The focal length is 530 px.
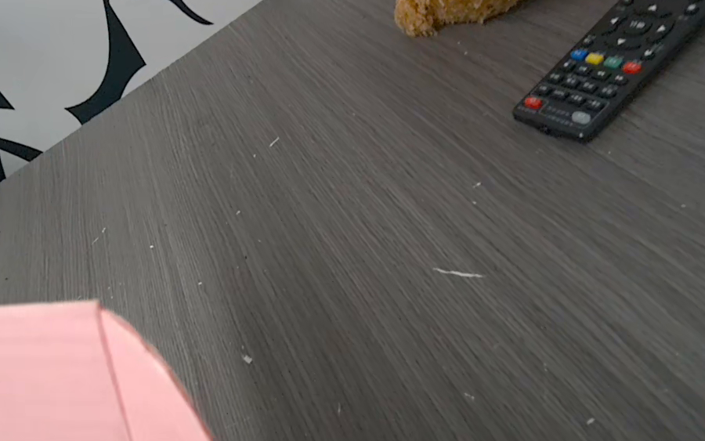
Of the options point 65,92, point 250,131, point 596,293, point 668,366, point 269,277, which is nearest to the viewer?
point 668,366

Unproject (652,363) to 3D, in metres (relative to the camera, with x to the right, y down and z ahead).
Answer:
(0.109, 0.051, 0.225)

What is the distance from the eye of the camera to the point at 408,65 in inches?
15.95

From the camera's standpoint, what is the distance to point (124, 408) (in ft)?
0.342

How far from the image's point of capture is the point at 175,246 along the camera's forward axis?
14.29 inches

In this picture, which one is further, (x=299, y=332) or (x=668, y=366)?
(x=299, y=332)

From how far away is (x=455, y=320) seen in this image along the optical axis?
10.18 inches

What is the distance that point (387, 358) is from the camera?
0.256 meters

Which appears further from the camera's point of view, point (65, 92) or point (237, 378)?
point (65, 92)

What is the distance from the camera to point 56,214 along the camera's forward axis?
451 millimetres

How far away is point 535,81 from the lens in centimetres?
34.9

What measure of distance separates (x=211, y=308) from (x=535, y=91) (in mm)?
221

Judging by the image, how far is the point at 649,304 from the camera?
0.240 meters

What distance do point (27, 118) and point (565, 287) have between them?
0.622 metres

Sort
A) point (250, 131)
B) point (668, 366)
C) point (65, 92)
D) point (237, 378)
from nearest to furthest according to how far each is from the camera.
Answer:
point (668, 366)
point (237, 378)
point (250, 131)
point (65, 92)

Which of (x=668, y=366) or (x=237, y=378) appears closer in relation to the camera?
(x=668, y=366)

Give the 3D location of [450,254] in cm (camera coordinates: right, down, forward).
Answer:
(4.6, 1.7, 28.5)

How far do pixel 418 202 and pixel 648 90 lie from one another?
0.413 ft

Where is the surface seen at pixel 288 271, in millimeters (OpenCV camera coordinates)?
(-41, 29, 311)

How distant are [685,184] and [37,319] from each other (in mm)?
273

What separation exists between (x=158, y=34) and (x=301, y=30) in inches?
8.85

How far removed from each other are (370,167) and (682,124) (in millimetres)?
155

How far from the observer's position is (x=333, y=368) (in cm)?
26.1
